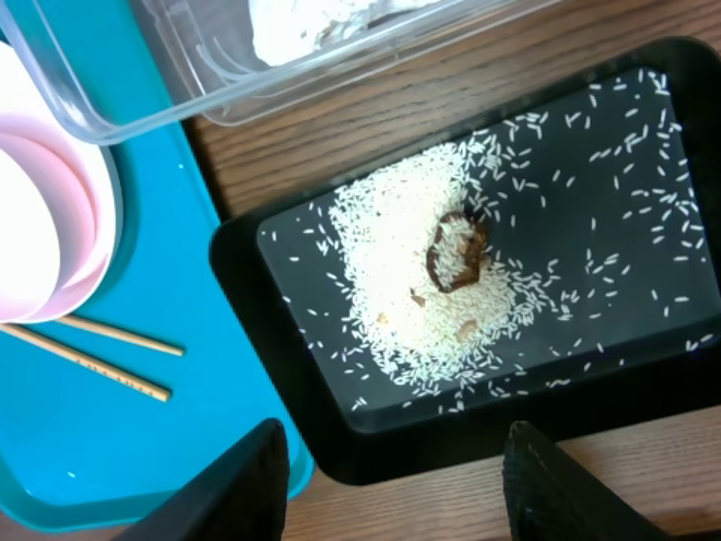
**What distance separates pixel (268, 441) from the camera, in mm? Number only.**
84

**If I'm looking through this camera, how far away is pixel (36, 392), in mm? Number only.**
403

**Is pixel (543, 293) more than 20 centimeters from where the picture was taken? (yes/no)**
Yes.

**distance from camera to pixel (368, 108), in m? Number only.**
0.275

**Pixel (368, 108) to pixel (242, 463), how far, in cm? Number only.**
23.5

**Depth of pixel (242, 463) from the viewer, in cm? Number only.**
7.5

